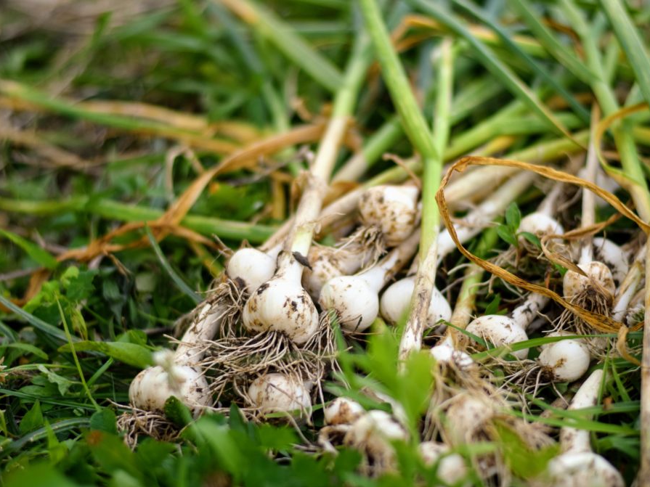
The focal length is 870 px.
The image puts the garlic bulb located at (179, 369) at a depth of 16 inches.
The camera's distance to the plant stem located at (430, 207) comes out to 19 inches.
By my estimate, the garlic stalk located at (287, 277) is 17 inches from the camera.
